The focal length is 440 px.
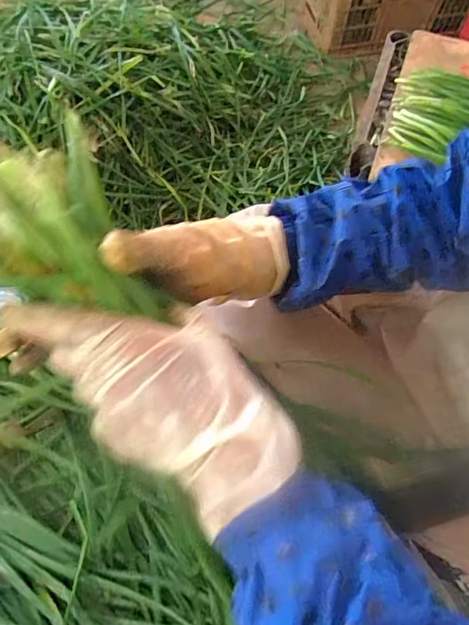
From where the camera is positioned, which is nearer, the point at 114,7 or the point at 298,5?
the point at 114,7

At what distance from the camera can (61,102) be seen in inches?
30.33

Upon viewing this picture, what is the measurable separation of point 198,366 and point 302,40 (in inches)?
49.60

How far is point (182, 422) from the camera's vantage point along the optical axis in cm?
22.5

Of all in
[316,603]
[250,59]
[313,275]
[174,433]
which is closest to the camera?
[316,603]

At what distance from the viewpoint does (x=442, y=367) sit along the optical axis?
0.37 meters

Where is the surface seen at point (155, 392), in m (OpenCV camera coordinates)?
(-0.040, 0.040, 0.226)

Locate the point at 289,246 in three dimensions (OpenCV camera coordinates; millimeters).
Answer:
(41, -51, 329)

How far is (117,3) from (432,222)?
970mm

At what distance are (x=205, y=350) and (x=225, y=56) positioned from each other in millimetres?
1016

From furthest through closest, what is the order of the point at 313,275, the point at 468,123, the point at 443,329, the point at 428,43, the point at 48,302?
the point at 428,43 > the point at 468,123 > the point at 443,329 > the point at 313,275 > the point at 48,302

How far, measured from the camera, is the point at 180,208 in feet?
2.83

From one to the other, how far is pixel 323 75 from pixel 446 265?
99.1 centimetres

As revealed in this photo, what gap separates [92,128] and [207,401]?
0.71m

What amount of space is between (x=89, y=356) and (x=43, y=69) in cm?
77.2

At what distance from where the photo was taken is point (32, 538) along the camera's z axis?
0.34m

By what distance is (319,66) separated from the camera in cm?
113.6

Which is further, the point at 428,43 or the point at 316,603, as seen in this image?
the point at 428,43

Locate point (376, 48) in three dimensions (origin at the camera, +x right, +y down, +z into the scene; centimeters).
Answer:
(39.1, -73.1, 116.2)

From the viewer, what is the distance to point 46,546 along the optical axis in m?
0.34

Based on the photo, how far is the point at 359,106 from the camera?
1084mm

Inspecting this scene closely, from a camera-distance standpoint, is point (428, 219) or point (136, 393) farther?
point (428, 219)

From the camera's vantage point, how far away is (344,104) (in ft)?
3.55
